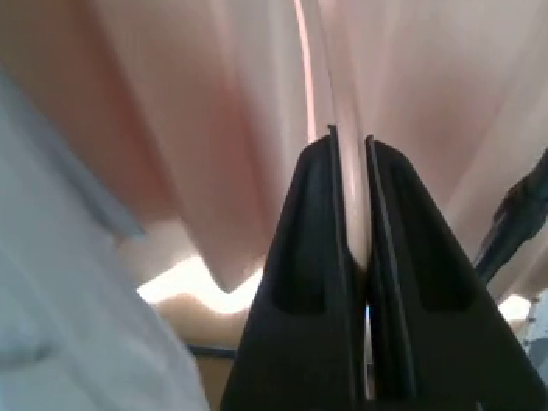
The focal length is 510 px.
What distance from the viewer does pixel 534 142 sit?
64.1 cm

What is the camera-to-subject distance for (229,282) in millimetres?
1122

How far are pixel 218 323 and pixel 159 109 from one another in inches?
23.49

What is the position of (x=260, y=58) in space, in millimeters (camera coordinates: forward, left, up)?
(563, 14, 165)

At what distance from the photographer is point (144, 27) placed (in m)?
0.52

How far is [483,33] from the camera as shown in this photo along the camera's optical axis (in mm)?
492

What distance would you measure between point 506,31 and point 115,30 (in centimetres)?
40.3

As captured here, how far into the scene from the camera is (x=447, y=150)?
2.175 ft

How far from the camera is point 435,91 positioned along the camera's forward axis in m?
0.57

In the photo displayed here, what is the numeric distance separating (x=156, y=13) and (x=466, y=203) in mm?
534

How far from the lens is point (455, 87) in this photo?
1.840 ft

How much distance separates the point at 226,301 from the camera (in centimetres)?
111.9

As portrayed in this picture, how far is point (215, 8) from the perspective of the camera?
0.51m

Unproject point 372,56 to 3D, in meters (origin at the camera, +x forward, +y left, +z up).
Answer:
(0.533, -0.108, 0.161)

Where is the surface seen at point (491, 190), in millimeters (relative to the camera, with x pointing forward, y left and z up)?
(739, -330, 22)

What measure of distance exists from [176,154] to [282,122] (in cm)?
16.5

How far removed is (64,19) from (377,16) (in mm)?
310

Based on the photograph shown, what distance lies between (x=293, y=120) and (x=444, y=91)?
0.19m
